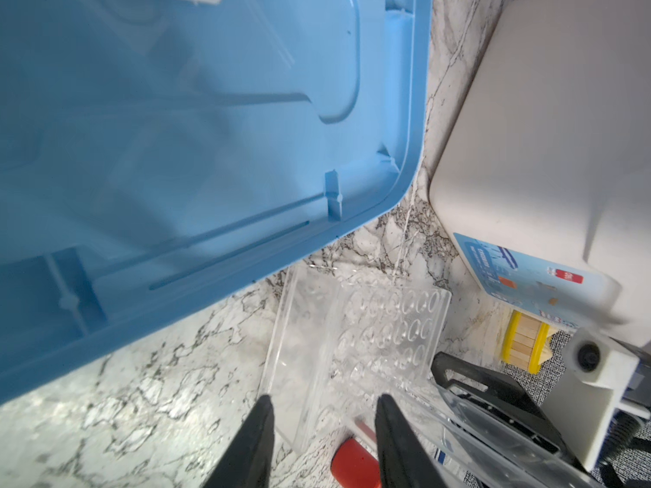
Judging by depth only, is the spot at pixel (644, 16) nearer to the viewer than the spot at pixel (124, 77)? no
Judging by depth only, is the spot at pixel (508, 355) nearer to the viewer than the spot at pixel (1, 399)? no
Judging by depth only, is the spot at pixel (33, 7) nearer to the viewer than the spot at pixel (517, 352)? yes
Would the spot at pixel (377, 7) be more than 9.9 cm from the camera in this shot? yes
Checking: how far is the spot at pixel (33, 7) from the spot at pixel (644, 16)? I need it in cm. 28.9
Measure the spot at pixel (508, 355) to the spot at pixel (1, 399), straight line. I need it in cm. 76.1
Give an estimate of the distance between the spot at pixel (124, 77) and the spot at pixel (517, 352). I need it in cm. 75.1
